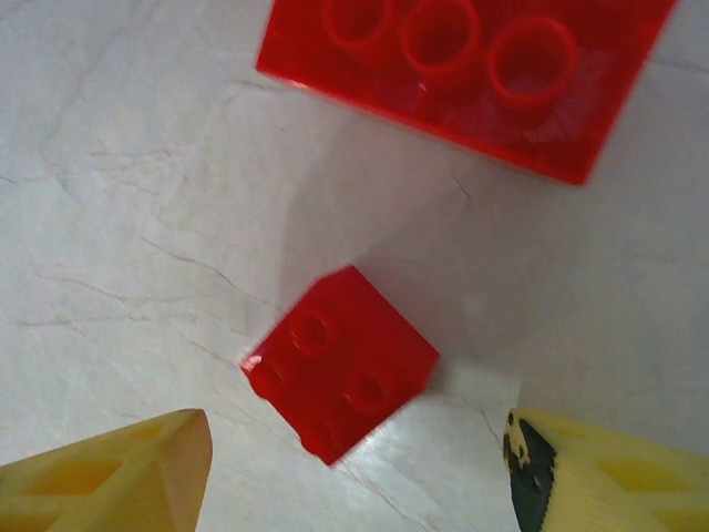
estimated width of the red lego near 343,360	3 cm
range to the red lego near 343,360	9 cm
